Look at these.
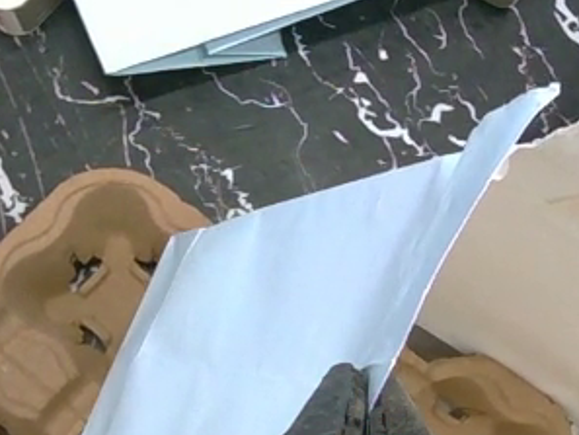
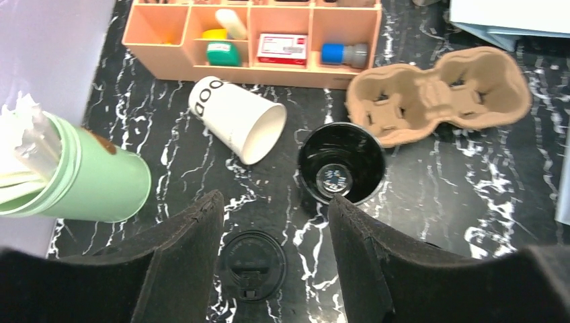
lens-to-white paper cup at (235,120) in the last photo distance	34.5 centimetres
